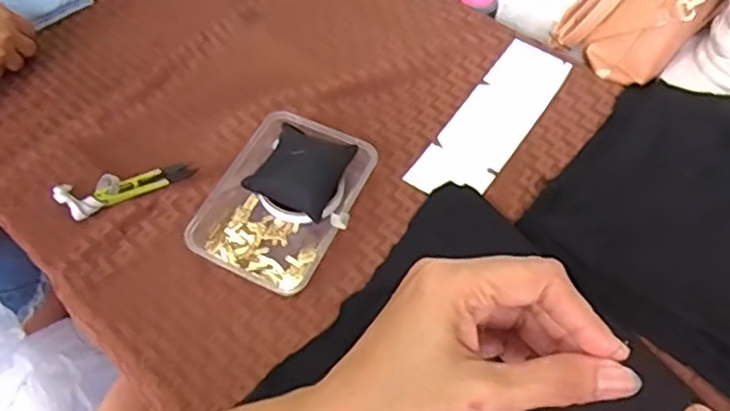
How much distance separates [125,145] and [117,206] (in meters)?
0.086

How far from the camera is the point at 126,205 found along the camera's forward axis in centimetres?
61.3

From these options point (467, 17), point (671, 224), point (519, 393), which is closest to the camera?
point (519, 393)

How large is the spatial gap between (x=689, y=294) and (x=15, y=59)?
2.263 feet

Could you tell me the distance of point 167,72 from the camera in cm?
72.0

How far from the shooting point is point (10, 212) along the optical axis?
2.012ft

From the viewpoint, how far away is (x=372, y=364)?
27.3 centimetres

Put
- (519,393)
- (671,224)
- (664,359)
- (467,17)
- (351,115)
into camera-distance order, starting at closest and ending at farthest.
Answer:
(519,393) → (664,359) → (671,224) → (351,115) → (467,17)

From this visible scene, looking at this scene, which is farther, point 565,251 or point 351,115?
point 351,115

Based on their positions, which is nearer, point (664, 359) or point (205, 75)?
point (664, 359)

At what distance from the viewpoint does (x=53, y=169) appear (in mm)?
631

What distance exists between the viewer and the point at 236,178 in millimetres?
626

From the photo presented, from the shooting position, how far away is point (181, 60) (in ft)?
2.396

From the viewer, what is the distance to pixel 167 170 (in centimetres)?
64.0

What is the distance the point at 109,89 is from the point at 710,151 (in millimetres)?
610

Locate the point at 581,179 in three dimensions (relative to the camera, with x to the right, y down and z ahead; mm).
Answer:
(206, -25, 657)

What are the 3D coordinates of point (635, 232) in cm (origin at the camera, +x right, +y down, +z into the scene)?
(24.0, 2.4, 61.9)

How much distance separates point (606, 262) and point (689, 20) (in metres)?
0.283

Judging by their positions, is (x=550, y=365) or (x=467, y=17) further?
(x=467, y=17)

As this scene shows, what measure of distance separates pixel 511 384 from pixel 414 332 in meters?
0.043

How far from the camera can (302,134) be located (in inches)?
25.44

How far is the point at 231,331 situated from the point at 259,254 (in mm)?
73

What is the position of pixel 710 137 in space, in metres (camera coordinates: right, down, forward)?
(0.332, -0.067, 0.671)
